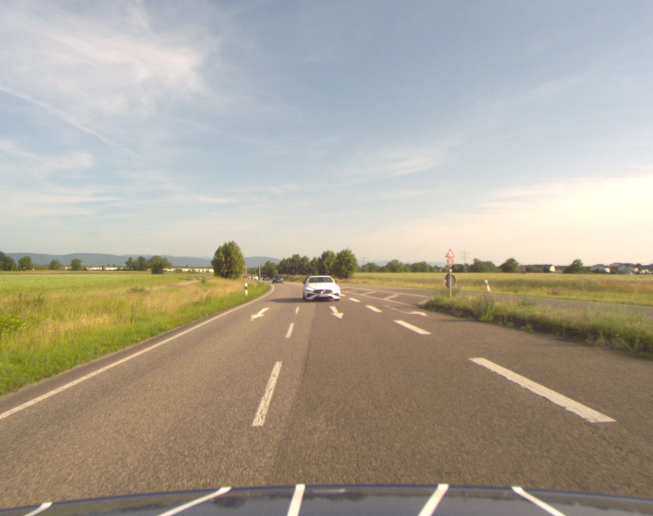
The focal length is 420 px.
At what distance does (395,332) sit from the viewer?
11498 mm

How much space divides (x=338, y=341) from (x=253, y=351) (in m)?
2.18

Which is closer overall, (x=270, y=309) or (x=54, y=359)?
(x=54, y=359)

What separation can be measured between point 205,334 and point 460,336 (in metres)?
6.93

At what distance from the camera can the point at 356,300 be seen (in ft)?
80.6

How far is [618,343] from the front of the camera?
825cm

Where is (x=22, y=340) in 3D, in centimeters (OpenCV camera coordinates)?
(-778, 211, 1024)

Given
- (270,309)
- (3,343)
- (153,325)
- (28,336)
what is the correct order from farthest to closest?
1. (270,309)
2. (153,325)
3. (28,336)
4. (3,343)

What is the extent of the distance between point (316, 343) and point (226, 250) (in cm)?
6434

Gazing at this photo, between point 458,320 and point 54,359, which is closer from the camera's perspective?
point 54,359

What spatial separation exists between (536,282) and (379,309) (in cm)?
3245

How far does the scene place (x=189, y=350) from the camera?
9.43m

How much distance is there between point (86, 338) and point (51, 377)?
197 inches

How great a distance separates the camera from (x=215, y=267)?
71.5 m

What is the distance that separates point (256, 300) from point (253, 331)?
46.4 ft

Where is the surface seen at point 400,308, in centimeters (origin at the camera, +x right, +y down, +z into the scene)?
(318, 222, 1865)

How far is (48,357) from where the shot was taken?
872 centimetres

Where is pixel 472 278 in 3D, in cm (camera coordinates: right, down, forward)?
(1890, 277, 5640)

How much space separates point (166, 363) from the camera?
7970 mm

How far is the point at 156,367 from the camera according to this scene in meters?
7.66

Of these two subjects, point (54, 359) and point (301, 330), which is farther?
point (301, 330)

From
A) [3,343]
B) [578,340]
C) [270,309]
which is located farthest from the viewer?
[270,309]

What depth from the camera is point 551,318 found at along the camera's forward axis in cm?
1099
